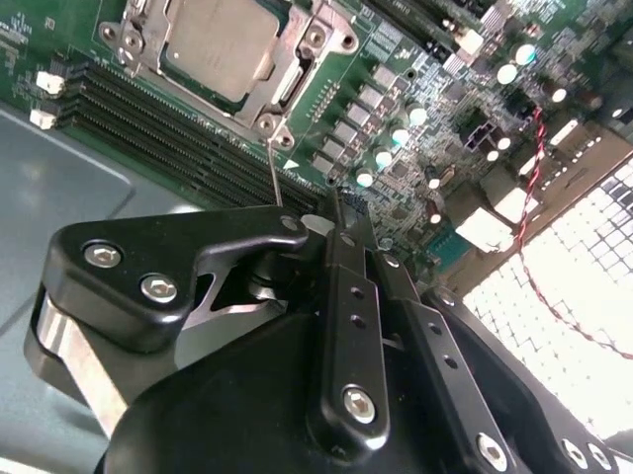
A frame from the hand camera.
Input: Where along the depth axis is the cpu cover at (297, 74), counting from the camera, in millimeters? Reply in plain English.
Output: The distance between the lens and the cpu cover at (297, 74) is 177 mm.
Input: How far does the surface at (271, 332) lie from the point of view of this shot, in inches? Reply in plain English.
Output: The camera is separated from the surface at (271, 332) by 3.2 in.
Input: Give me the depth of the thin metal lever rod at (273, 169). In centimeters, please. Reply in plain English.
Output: The thin metal lever rod at (273, 169) is at a depth of 20.9 cm.
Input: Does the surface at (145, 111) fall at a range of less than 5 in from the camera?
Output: no
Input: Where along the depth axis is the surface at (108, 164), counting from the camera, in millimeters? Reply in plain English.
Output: In this image, the depth of the surface at (108, 164) is roughly 213 mm.
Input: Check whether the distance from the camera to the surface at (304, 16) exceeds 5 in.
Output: yes
